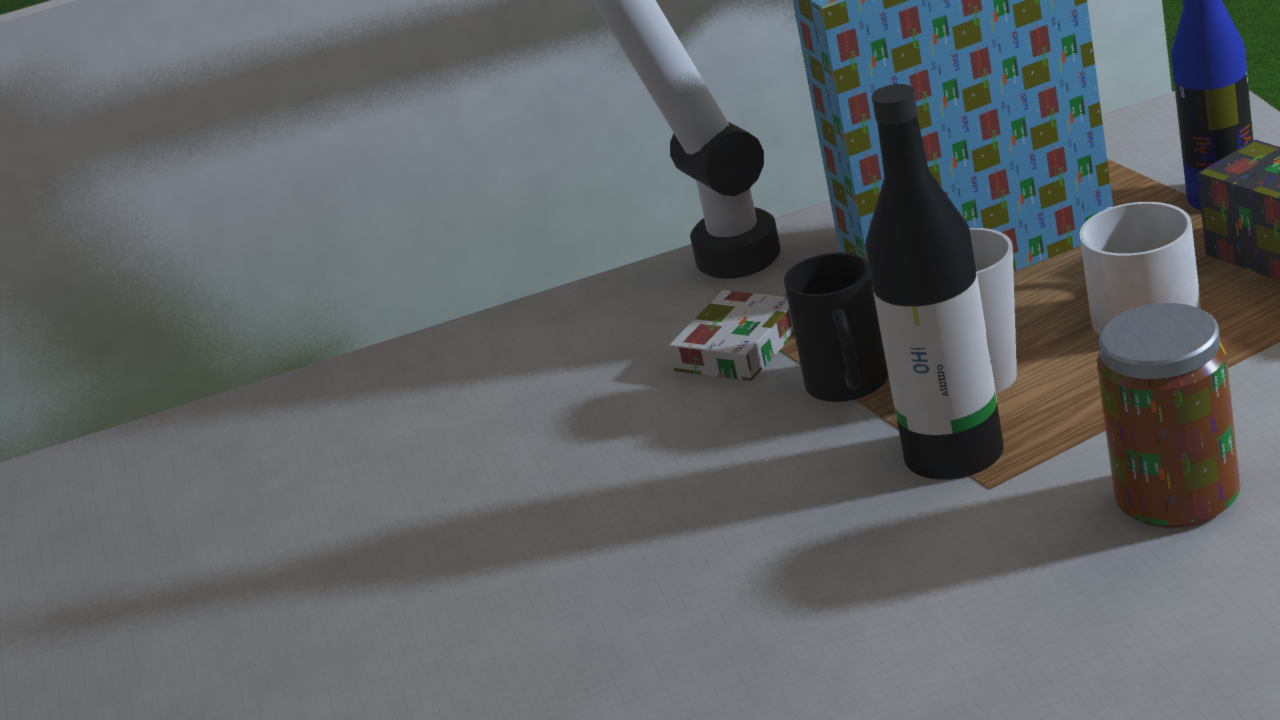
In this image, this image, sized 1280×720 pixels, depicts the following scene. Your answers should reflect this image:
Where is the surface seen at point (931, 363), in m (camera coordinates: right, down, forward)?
(0.211, 0.003, 1.853)

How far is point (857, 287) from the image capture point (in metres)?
1.988

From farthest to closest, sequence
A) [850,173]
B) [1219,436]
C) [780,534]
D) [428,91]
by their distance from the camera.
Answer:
1. [428,91]
2. [850,173]
3. [780,534]
4. [1219,436]

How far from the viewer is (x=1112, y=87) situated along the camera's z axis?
255.3 centimetres

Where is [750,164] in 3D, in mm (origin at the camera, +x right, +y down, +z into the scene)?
(95, -169, 2207)

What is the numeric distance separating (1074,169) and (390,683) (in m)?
0.735

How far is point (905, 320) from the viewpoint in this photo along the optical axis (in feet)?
6.040

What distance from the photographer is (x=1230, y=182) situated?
2.048 m

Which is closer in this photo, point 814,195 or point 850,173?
point 850,173

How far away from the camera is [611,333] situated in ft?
7.238

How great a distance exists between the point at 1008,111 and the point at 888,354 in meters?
0.311

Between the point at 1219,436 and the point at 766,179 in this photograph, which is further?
the point at 766,179

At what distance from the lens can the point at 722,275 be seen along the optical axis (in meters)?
2.244

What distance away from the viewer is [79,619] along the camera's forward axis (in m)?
1.984

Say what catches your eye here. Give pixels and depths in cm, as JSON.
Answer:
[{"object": "bottle", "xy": [929, 307], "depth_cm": 183.0}, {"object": "mug", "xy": [1138, 259], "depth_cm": 197.5}]

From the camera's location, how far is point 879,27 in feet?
6.586

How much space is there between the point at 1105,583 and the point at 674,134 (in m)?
0.658

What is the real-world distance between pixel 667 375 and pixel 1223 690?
63.5cm
